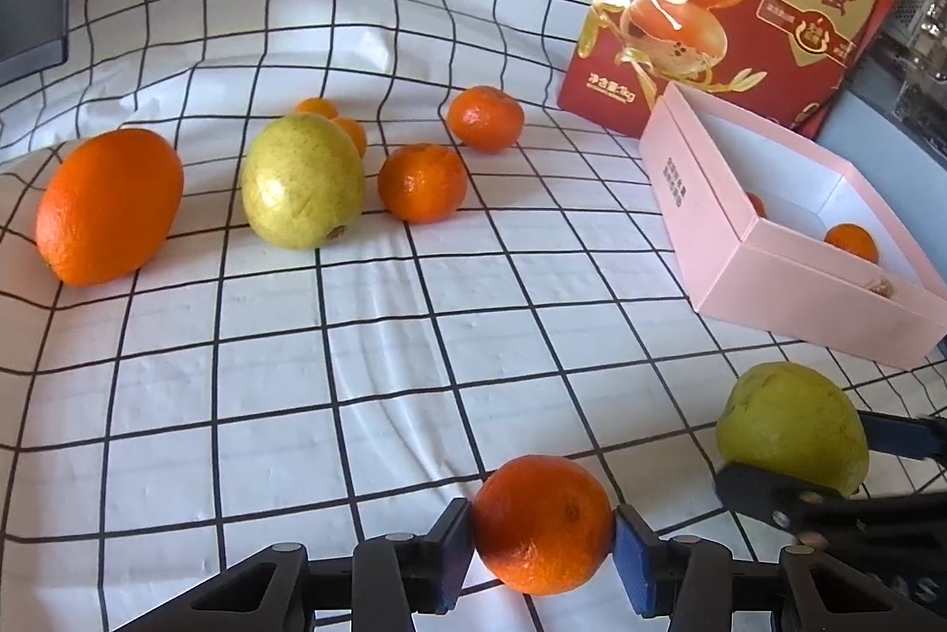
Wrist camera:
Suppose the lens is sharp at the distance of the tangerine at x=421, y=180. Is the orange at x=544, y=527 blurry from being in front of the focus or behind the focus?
In front of the focus
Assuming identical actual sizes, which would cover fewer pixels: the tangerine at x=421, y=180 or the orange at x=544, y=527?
The tangerine
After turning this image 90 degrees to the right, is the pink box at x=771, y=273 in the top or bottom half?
Bottom
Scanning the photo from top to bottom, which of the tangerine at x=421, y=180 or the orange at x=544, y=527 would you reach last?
The orange
